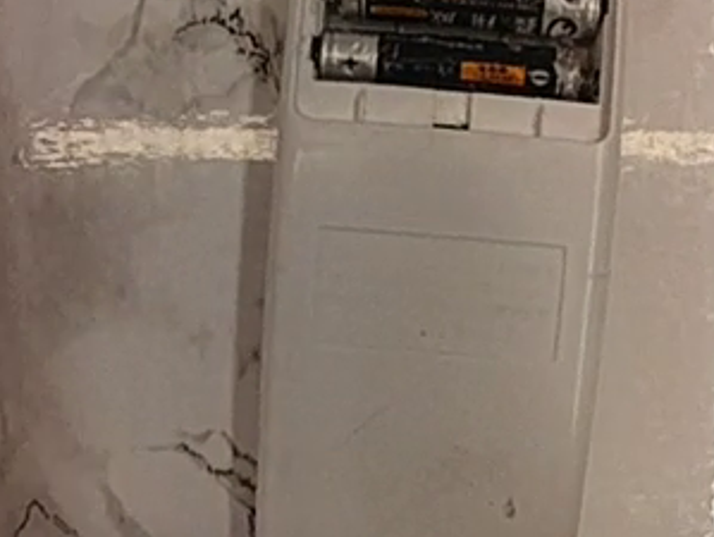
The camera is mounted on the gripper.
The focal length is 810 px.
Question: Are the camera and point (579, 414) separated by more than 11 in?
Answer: no

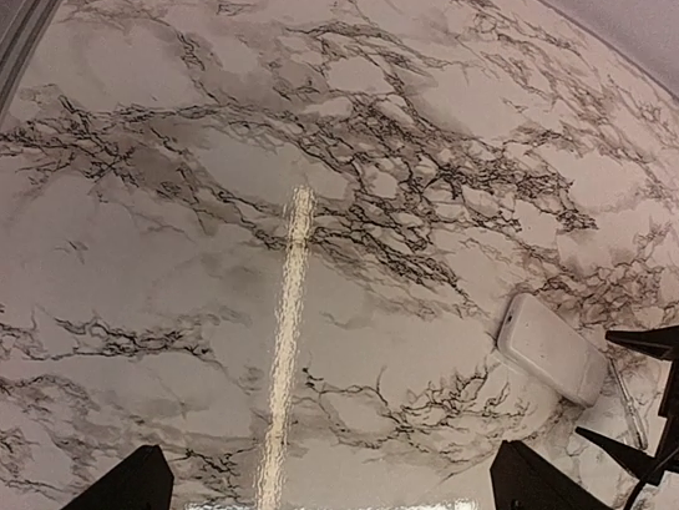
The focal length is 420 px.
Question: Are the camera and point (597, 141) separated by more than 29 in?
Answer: no

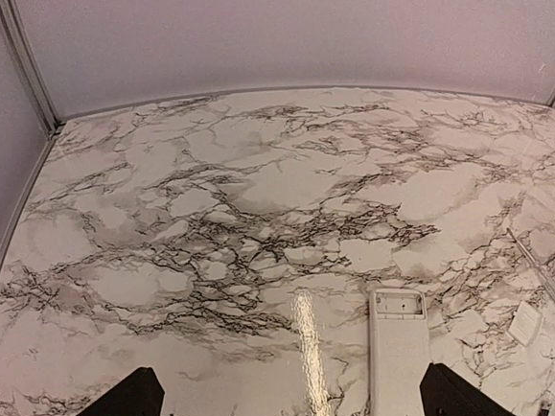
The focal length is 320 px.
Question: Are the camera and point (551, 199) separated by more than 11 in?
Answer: yes

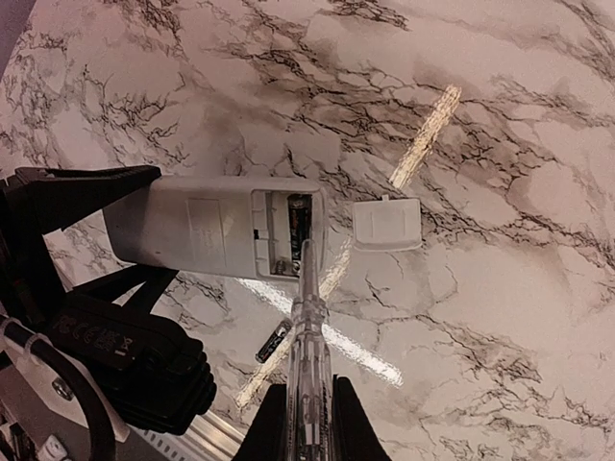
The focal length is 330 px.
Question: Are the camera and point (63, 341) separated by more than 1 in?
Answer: yes

